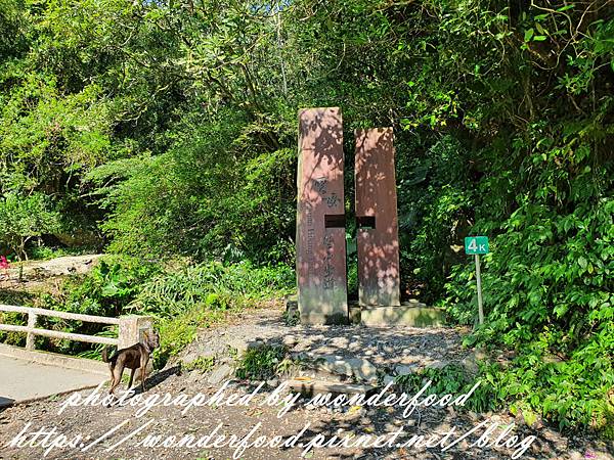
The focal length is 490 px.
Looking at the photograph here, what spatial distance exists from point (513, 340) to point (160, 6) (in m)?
7.94

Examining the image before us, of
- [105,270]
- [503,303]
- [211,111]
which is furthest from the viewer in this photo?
[211,111]

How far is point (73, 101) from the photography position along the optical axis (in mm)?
13781

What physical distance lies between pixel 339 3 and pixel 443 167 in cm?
285

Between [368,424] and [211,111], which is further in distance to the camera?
[211,111]

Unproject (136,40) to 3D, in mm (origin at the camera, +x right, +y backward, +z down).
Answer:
(-3584, -10227, -3993)

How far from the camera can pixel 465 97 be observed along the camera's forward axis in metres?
6.11

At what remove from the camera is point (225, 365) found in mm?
5188

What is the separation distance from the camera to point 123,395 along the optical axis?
4.96 meters

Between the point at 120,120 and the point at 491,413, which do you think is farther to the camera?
the point at 120,120

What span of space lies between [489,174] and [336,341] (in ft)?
9.29

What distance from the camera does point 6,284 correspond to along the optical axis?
35.8ft

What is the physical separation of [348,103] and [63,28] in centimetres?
602

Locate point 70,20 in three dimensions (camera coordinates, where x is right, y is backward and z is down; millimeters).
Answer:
(-4412, -9055, -3897)

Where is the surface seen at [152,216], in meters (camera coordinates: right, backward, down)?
(-3.02, -9.54, -0.27)

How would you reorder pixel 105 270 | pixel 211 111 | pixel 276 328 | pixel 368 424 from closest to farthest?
pixel 368 424
pixel 276 328
pixel 105 270
pixel 211 111

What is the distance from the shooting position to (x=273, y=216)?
373 inches

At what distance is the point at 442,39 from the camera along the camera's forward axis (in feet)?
18.7

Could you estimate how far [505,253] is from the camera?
516cm

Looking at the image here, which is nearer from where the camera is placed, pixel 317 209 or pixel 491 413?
pixel 491 413

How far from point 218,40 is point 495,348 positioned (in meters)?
4.76

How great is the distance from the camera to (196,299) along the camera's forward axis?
7.71 metres

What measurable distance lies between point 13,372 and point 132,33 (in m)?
6.01
